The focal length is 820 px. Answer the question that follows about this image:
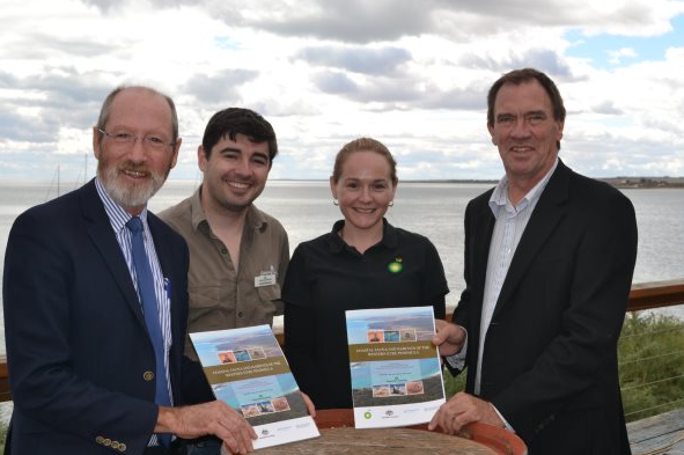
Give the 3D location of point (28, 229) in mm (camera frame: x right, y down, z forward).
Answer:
(-802, 6, 2134)

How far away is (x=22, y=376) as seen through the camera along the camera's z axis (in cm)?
206

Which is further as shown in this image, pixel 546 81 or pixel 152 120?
pixel 546 81

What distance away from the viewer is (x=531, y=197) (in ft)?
9.04

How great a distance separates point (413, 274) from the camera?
2830mm

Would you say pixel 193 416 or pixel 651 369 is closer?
pixel 193 416

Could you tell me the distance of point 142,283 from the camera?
2351 mm

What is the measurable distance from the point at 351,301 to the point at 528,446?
74 centimetres

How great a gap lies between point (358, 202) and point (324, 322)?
1.41 feet

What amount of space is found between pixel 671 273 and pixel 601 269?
43793mm

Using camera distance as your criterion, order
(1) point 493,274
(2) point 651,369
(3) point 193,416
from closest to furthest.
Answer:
(3) point 193,416 < (1) point 493,274 < (2) point 651,369

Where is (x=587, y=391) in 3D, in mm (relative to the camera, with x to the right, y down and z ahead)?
(792, 531, 2608)

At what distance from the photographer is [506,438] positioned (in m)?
2.17

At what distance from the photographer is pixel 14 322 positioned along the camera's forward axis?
2094 millimetres

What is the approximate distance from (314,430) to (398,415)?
25cm

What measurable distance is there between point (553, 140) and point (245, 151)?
1.09 metres

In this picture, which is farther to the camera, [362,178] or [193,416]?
[362,178]

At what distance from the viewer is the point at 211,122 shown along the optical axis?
9.79 feet

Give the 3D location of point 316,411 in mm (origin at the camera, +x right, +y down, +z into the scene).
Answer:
(-76, 554, 2465)

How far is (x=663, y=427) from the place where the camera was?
3.58 metres

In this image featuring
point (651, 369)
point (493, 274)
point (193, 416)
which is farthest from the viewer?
point (651, 369)

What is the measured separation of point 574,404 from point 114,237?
1507 millimetres

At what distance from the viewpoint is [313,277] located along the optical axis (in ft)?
9.20
